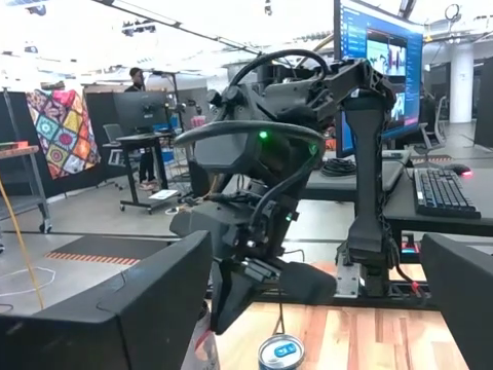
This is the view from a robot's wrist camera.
- the can at (280, 355) horizontal side vs hand: left
- the can at (280, 355) axial distance ahead of gripper: 18 centimetres
- tool-frame up/down offset to the can at (280, 355): down 24 centimetres
